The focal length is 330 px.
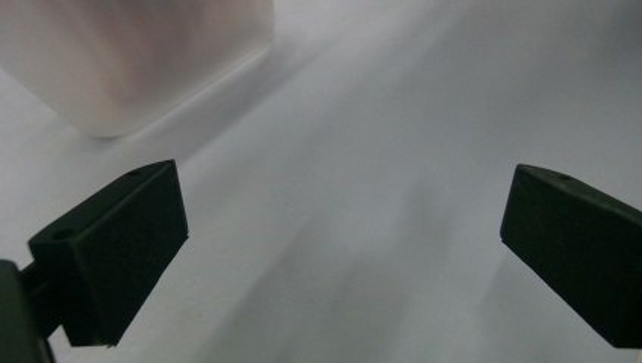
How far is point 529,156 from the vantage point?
0.506ft

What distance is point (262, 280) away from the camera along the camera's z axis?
0.13 m

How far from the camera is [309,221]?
14.4cm

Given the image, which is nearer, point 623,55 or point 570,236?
point 570,236

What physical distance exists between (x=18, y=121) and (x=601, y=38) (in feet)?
1.14

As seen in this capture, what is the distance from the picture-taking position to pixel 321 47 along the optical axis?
0.675ft

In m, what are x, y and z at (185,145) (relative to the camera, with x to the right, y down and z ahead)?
(-0.071, -0.019, 0.172)

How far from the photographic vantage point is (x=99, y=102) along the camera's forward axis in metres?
0.16

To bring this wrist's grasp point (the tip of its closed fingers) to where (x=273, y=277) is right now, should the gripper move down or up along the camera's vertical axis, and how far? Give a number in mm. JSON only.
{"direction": "down", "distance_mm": 37}

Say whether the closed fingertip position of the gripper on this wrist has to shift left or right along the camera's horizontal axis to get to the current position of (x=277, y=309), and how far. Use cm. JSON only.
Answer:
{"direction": "left", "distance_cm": 2.6}

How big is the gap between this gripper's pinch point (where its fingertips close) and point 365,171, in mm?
46

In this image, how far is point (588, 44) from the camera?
0.19m

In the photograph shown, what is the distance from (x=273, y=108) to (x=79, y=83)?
0.09 meters

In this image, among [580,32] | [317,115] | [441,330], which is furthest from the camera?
[580,32]

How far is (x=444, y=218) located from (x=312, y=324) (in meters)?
0.07

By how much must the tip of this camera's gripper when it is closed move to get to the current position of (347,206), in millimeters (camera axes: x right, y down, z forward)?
(2, 9, 35)

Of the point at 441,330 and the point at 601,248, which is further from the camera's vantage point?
the point at 441,330

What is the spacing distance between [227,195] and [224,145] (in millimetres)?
31

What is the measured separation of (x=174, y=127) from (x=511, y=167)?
0.17m

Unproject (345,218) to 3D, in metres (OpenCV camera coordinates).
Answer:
(0.011, 0.016, 0.144)

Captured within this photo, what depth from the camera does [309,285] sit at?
0.13 meters

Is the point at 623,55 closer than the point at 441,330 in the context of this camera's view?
No

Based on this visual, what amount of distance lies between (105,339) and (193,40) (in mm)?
148

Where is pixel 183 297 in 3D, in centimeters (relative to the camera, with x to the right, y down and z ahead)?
(-5.5, 4.6, 13.1)

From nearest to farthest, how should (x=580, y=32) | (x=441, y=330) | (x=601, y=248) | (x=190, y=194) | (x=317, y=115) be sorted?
(x=601, y=248), (x=441, y=330), (x=190, y=194), (x=317, y=115), (x=580, y=32)

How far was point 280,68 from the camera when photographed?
7.82 inches

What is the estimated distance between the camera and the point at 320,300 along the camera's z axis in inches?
4.99
